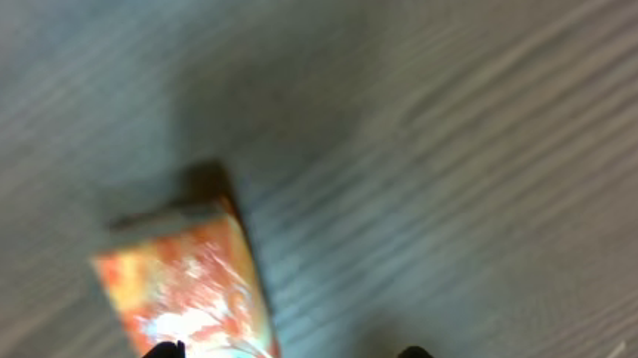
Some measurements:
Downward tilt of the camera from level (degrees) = 68 degrees
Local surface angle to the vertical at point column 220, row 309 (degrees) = 85 degrees
